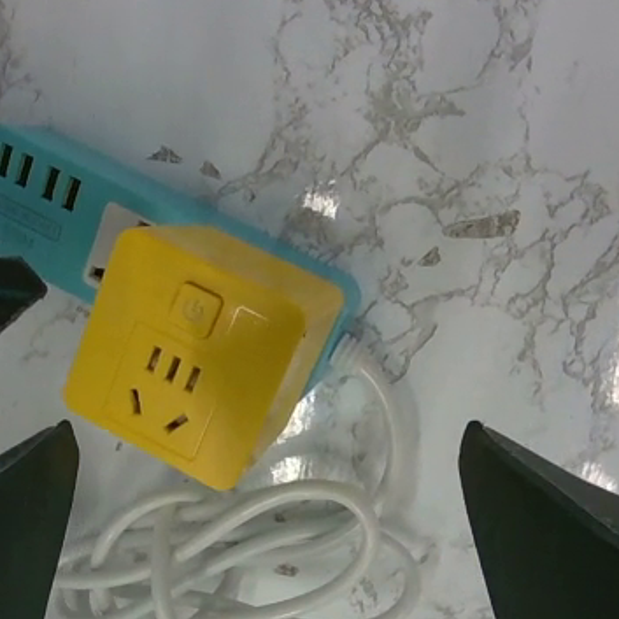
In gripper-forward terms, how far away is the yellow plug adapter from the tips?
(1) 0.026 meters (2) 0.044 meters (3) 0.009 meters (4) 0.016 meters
2
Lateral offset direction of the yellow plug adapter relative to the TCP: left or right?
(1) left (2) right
1
